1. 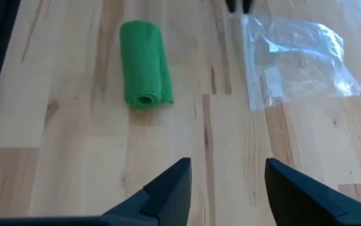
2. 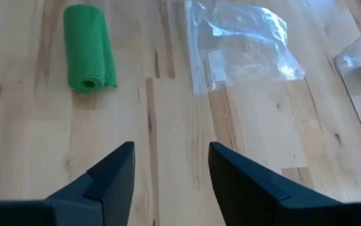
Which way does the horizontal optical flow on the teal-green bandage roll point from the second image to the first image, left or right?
Right
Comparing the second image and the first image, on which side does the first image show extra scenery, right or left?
Left
